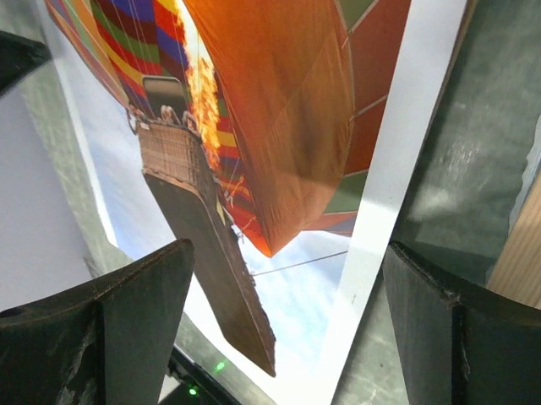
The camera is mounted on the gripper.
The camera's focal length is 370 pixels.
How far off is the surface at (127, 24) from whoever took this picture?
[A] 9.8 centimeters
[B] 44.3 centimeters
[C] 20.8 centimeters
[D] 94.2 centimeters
[C]
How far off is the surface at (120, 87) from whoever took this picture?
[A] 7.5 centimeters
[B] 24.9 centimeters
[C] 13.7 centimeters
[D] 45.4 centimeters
[B]
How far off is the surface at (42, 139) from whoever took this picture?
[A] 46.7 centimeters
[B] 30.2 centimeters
[A]
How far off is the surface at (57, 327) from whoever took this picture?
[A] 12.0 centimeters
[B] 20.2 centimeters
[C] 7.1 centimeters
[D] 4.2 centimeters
[C]
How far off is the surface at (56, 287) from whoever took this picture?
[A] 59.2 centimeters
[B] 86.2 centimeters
[A]
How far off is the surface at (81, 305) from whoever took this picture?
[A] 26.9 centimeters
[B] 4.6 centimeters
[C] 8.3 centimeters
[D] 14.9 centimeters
[C]
